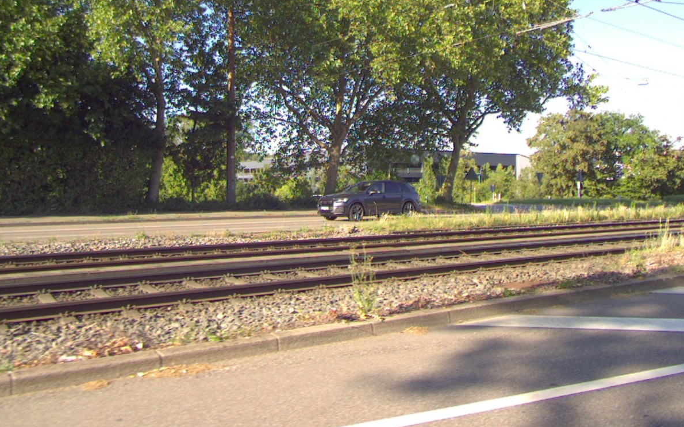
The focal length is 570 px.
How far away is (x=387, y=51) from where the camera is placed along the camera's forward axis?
2740 cm

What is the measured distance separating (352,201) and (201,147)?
9.19 meters

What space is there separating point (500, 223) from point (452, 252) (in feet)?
24.3

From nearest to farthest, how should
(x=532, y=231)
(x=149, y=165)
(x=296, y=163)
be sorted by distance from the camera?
(x=532, y=231) < (x=149, y=165) < (x=296, y=163)

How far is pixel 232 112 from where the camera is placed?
32.1 meters

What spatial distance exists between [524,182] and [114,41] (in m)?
68.3

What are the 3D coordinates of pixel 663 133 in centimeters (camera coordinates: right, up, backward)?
(4225, 1038, -7996)

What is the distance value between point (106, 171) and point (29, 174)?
3.48 m

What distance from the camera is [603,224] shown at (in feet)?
60.6

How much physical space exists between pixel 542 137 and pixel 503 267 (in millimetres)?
71386

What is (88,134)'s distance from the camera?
82.4ft

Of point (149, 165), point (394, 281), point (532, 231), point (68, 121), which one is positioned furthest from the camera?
point (149, 165)

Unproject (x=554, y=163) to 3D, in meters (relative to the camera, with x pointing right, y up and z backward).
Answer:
(26.91, 6.29, -76.01)

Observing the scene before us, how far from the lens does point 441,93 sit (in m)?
47.3

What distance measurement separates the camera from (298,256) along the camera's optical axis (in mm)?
10143

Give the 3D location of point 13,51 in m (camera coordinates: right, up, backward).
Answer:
(-12.81, 6.05, -20.45)

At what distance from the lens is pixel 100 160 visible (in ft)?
91.8

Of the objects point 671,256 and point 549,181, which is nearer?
point 671,256

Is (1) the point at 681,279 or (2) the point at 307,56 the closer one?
(1) the point at 681,279

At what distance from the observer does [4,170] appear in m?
23.1

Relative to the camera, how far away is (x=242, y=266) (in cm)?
888

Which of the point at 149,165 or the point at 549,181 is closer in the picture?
the point at 149,165

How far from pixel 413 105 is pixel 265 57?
11781 mm
